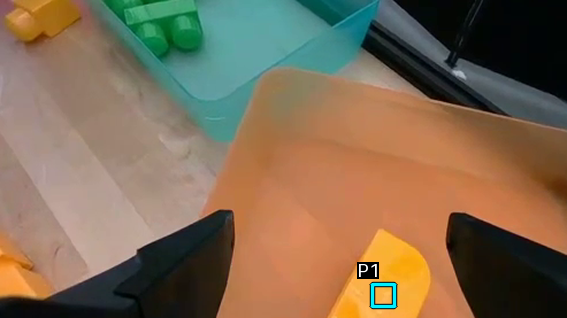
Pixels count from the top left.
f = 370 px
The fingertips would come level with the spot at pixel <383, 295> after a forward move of 5.5 centimetres.
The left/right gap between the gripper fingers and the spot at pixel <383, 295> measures 2.6 centimetres to the right.
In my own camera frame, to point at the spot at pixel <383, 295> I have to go down.
